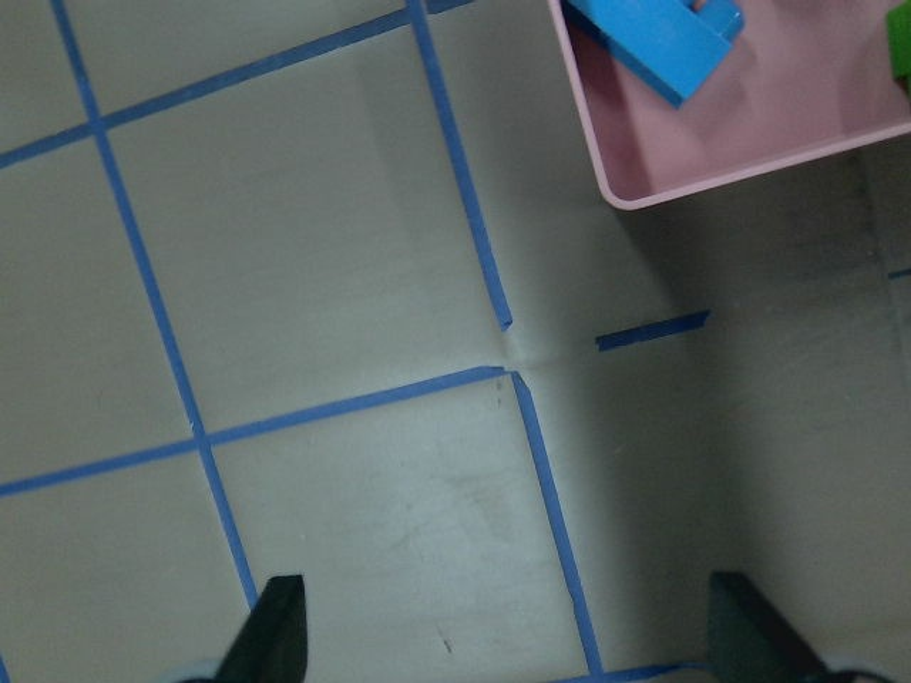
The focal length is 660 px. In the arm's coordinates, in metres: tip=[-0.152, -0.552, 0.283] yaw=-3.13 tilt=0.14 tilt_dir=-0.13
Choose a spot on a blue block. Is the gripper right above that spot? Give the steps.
Blue block: pixel (669, 41)
Going straight down, the gripper lands at: (538, 387)
Gap right in the image ≈ 0.076 m
Gap up in the image ≈ 0.206 m
Image right, in the arm's axes = (cos(yaw), sin(yaw)) = (cos(-3.13), sin(-3.13)) = (-1.000, -0.012)
Image up, in the arm's axes = (-sin(yaw), cos(yaw)) = (0.012, -1.000)
Move = gap right × image right + gap up × image up = 0.076 × (-1.000, -0.012) + 0.206 × (0.012, -1.000) = (-0.074, -0.207) m
Target = tip + move = (-0.152, -0.552) + (-0.074, -0.207) = (-0.226, -0.759) m
Distance to move = √((-0.074)² + (-0.207)²) = 0.220 m
Lined up (within 0.02 m)? 0.220 ≥ 0.02, so no
